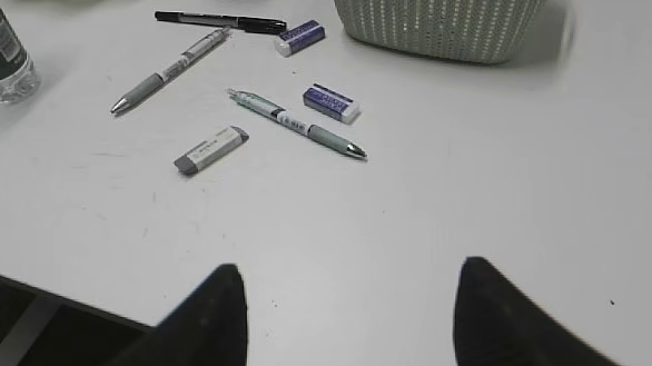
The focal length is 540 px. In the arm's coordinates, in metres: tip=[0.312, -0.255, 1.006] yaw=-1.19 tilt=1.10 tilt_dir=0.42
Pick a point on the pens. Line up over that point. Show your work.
Pens: pixel (295, 125)
Spot straight below the gripper: below the image
Offset right in the image ≈ -0.058 m
Offset up in the image ≈ 0.277 m
Image right, in the arm's axes = (cos(yaw), sin(yaw)) = (cos(-1.19), sin(-1.19)) = (0.372, -0.928)
Image up, in the arm's axes = (-sin(yaw), cos(yaw)) = (0.928, 0.372)
Move = offset right · image right + offset up · image up = -0.058 · (0.372, -0.928) + 0.277 · (0.928, 0.372) = (0.235, 0.157) m
Goal = tip + move = (0.312, -0.255) + (0.235, 0.157) = (0.547, -0.098) m
Distance to move = √(0.235² + 0.157²) = 0.283 m
Already lined up (within 0.02 m)? 0.283 ≥ 0.02, so no
